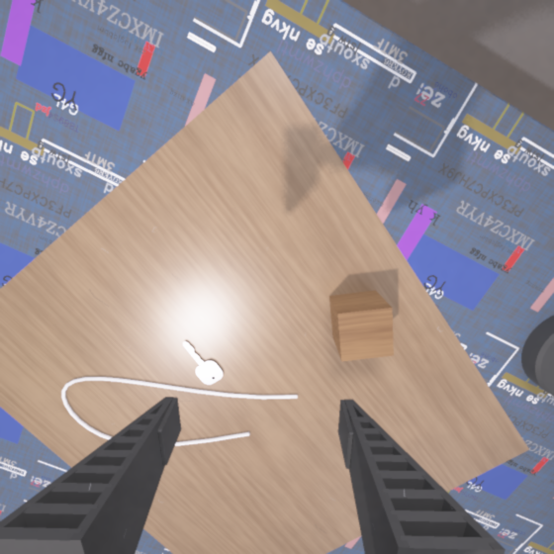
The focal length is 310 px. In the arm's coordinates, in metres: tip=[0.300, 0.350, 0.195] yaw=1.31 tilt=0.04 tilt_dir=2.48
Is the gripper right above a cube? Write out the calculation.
Cube: at (361, 325)
Where the gripper would land: (269, 294)
Error right in the image ≈ 0.078 m
Error up in the image ≈ -0.012 m
Image right, in the arm's axes = (cos(yaw), sin(yaw)) = (cos(1.31), sin(1.31)) = (0.258, 0.966)
Image up, in the arm's axes = (-sin(yaw), cos(yaw)) = (-0.966, 0.258)
Move = error right × image right + error up × image up = 0.078 × (0.258, 0.966) + (-0.012) × (-0.966, 0.258) = (0.032, 0.072) m
New position = tip + move = (0.300, 0.350) + (0.032, 0.072) = (0.332, 0.422) m
Distance to move = √(0.032² + 0.072²) = 0.079 m
Lined up (within 0.02 m)? 0.079 ≥ 0.02, so no
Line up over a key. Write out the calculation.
Key: at (205, 367)
Where the gripper would land: (269, 294)
Error right in the image ≈ -0.067 m
Error up in the image ≈ -0.079 m
Image right, in the arm's axes = (cos(yaw), sin(yaw)) = (cos(1.31), sin(1.31)) = (0.258, 0.966)
Image up, in the arm's axes = (-sin(yaw), cos(yaw)) = (-0.966, 0.258)
Move = error right × image right + error up × image up = -0.067 × (0.258, 0.966) + (-0.079) × (-0.966, 0.258) = (0.059, -0.085) m
New position = tip + move = (0.300, 0.350) + (0.059, -0.085) = (0.359, 0.265) m
Distance to move = √(0.059² + (-0.085)²) = 0.103 m
Lined up to begin with (within 0.02 m)? 0.103 ≥ 0.02, so no
